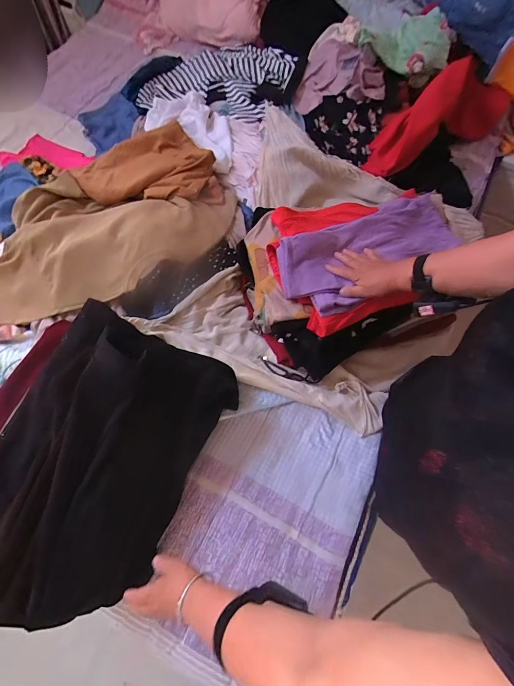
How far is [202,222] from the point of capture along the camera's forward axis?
2.848ft

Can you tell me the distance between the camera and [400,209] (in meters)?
0.76

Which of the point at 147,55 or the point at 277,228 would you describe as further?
the point at 147,55

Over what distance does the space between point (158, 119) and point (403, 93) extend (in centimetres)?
91.2

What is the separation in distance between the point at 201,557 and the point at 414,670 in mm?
557

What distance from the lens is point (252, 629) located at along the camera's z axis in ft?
1.08

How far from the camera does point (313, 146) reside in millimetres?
1033

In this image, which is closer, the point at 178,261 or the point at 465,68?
the point at 178,261

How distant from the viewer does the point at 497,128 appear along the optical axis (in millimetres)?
1297

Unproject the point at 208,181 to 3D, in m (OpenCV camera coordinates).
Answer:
(-0.146, -0.491, 0.915)

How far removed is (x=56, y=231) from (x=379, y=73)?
47.07 inches

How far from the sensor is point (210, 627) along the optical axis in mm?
392

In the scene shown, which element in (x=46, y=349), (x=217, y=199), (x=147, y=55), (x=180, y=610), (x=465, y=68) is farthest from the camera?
(x=147, y=55)

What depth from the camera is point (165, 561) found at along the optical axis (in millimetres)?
504

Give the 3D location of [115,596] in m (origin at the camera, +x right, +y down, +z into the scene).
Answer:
(-0.269, 0.481, 0.573)

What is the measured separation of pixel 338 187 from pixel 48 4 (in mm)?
1970

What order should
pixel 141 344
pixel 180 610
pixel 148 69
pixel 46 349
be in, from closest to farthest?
pixel 180 610, pixel 141 344, pixel 46 349, pixel 148 69

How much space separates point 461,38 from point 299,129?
2.659ft

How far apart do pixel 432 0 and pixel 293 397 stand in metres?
1.73

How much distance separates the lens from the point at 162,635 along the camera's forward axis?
1.990 ft

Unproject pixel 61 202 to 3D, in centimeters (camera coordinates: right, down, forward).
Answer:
(-55.7, -40.0, 85.9)

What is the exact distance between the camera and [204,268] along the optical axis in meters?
0.82
